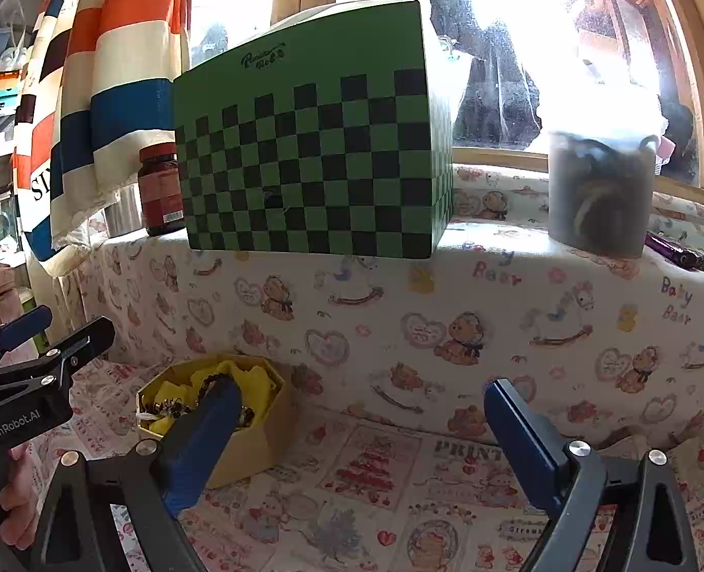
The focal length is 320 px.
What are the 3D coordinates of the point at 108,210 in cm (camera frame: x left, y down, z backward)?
(36.3, -11.3, -35.2)

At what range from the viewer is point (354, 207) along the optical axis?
154 millimetres

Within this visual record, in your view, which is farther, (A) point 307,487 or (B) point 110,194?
(B) point 110,194

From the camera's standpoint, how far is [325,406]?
0.251 metres

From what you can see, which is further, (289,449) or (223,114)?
(289,449)

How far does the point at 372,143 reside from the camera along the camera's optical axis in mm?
137

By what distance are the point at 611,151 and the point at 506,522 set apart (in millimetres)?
228

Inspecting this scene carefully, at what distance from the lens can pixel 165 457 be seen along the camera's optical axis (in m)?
0.063

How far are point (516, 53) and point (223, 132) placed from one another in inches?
22.58

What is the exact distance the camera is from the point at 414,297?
183 millimetres

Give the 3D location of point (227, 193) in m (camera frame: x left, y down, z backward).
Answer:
(0.078, -0.058, -0.180)

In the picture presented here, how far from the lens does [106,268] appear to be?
33.8cm

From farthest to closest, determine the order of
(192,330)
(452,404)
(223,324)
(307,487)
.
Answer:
(192,330)
(223,324)
(452,404)
(307,487)

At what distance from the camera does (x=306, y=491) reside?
0.170m

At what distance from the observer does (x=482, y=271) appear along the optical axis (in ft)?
0.535

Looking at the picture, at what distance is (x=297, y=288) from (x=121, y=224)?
13.96 inches

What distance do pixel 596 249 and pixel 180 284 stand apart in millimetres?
339

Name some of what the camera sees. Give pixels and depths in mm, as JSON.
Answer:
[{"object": "green chequered box", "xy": [313, 153], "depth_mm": 150}, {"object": "dark jar", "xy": [599, 194], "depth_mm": 140}]
